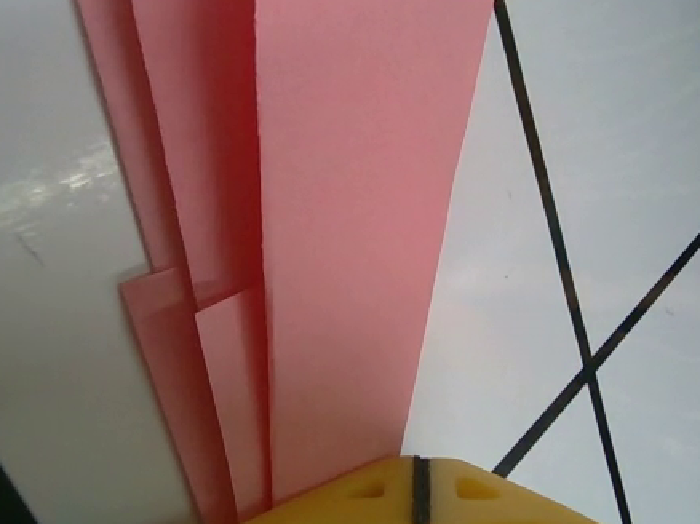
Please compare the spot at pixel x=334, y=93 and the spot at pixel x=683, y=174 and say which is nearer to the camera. The spot at pixel x=334, y=93
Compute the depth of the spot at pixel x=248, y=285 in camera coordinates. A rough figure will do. 8 cm
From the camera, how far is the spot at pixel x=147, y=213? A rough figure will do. 7 cm
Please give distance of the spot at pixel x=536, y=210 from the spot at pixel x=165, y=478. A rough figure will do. 8 cm
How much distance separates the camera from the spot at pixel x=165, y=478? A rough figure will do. 8 cm
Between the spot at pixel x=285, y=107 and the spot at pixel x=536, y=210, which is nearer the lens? The spot at pixel x=285, y=107
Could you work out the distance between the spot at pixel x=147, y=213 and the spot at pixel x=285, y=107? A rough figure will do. 2 cm
